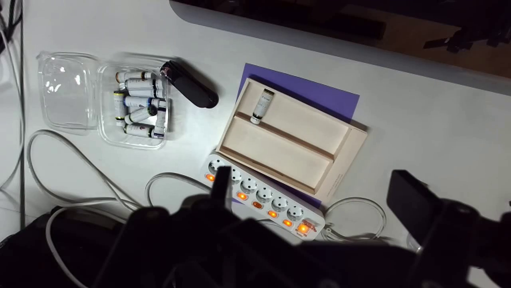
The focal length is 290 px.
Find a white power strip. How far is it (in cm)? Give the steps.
Position in the image: (263, 197)
Edge pixels: (204, 163), (321, 230)
Size in the image = √((321 − 204)² + (230 − 163)²) = 135 px
Real size ≈ 31.0 cm
Distance = focal length × real size ÷ size in the image = 290 × 31.0 ÷ 135 = 66.6 cm
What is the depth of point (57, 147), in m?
0.714
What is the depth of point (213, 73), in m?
0.641
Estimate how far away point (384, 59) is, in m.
0.611
